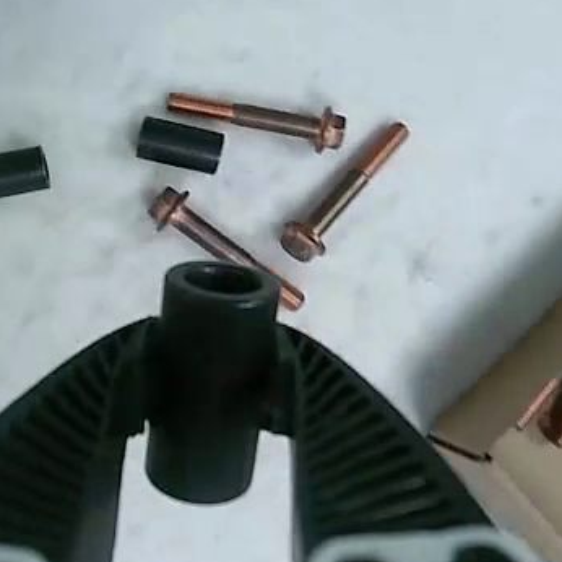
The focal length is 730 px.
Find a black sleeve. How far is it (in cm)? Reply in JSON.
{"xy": [213, 393], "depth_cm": 11.8}
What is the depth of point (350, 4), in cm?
30.9
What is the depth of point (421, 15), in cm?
31.2
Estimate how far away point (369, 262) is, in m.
0.302
